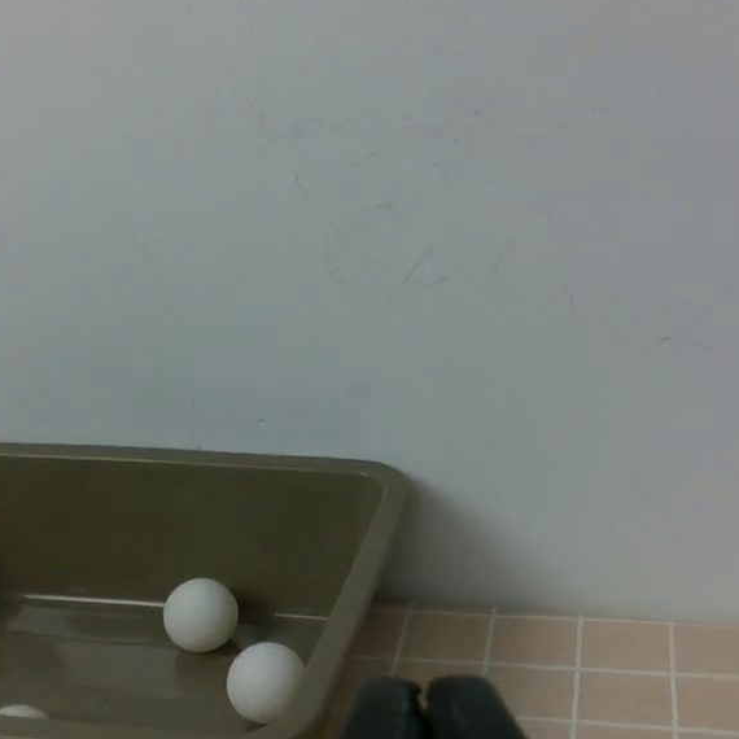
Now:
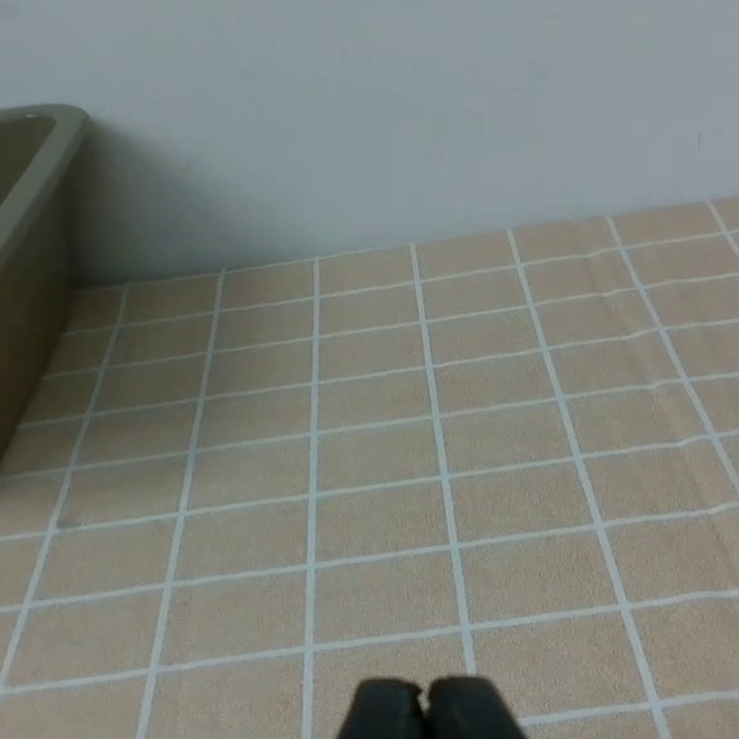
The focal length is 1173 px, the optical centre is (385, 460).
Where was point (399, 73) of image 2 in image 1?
[687, 492]
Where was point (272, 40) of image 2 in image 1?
[579, 449]
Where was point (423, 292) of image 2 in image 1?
[676, 688]
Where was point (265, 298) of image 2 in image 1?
[529, 656]
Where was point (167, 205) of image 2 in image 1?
[456, 551]
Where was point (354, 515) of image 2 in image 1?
out of view
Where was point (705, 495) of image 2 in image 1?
out of view
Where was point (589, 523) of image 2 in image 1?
out of view
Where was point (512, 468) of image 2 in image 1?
out of view
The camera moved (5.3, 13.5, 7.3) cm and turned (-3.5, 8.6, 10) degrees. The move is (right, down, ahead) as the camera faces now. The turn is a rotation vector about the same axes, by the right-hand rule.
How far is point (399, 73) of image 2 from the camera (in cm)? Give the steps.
Match in image 1: (687, 492)
Lens distortion: small
Corrected for the turn = (687, 492) rotated by (3.5, -8.6, -10) degrees = (501, 384)
Disparity in y = 384 - 73 = 311 px
Pixels from centre = 384 - 460 = -76 px
Depth = (focal length * move down - pixels from centre * move ahead) / disparity = (1173 * 13.5 - (-76) * 7.3) / 311 = (15835.5 - (-554.8)) / 311 = 16390.3 / 311 = 52.7 cm
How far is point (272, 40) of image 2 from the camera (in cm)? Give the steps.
Match in image 1: (579, 449)
Lens distortion: small
Corrected for the turn = (579, 449) rotated by (3.5, -8.6, -10) degrees = (391, 360)
Disparity in y = 360 - 40 = 320 px
Pixels from centre = 360 - 460 = -100 px
Depth = (focal length * move down - pixels from centre * move ahead) / disparity = (1173 * 13.5 - (-100) * 7.3) / 320 = (15835.5 - (-730)) / 320 = 16565.5 / 320 = 51.8 cm
